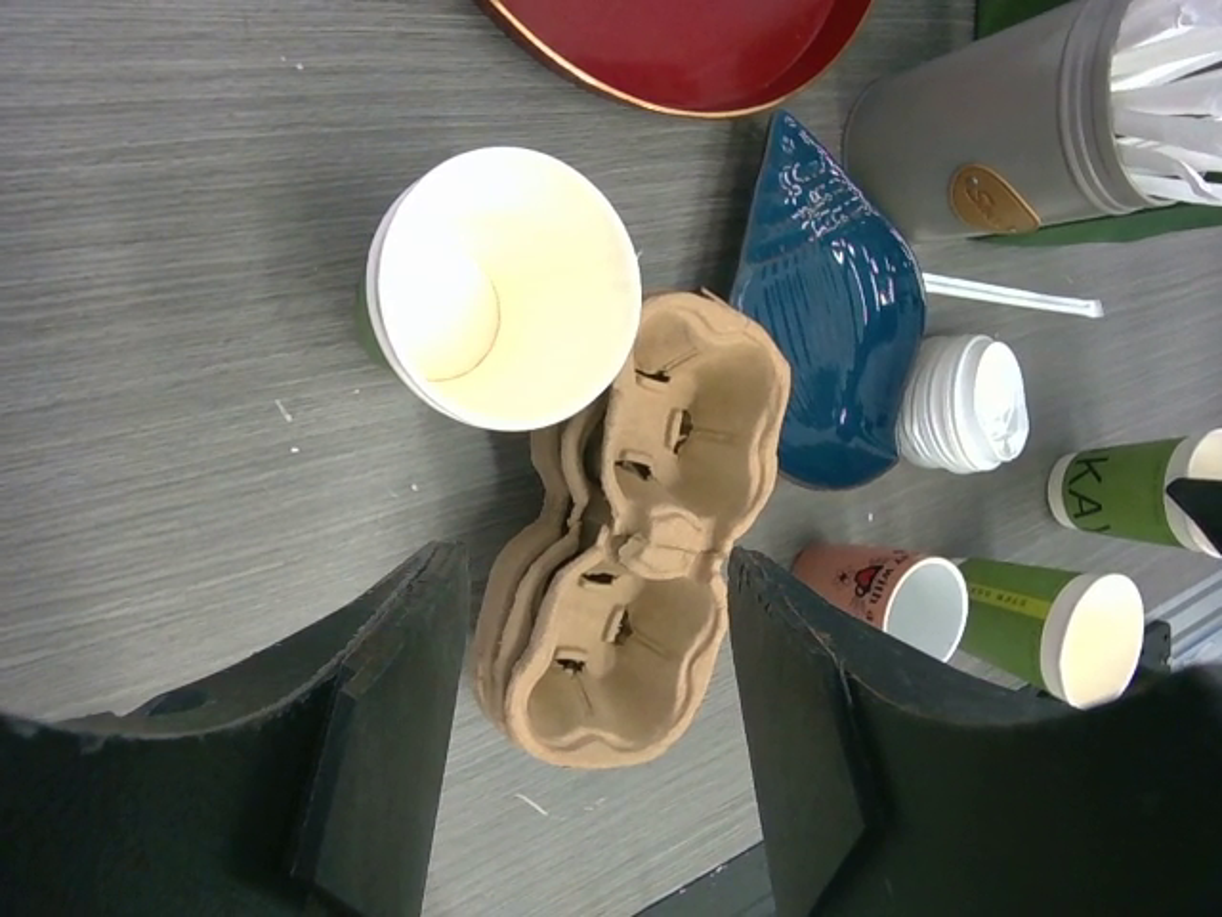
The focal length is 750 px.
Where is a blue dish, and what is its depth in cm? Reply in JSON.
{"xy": [829, 276], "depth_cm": 43.3}
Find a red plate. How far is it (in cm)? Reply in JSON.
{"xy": [707, 58], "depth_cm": 39.9}
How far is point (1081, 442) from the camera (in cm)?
61.1
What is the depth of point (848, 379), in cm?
45.1
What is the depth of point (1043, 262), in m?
0.56
